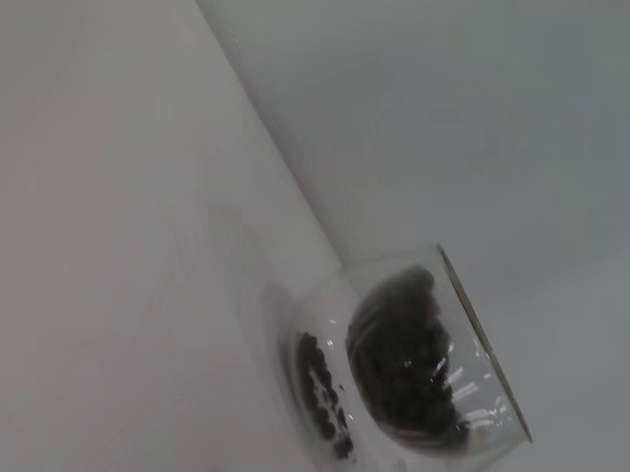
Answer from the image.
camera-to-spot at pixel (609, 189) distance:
567 mm
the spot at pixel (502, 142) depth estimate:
539 mm
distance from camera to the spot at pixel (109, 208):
188 mm
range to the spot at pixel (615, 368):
658 mm
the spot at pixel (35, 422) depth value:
122 mm
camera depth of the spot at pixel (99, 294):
163 mm
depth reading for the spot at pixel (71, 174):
176 mm
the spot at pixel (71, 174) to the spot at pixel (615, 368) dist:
620 mm
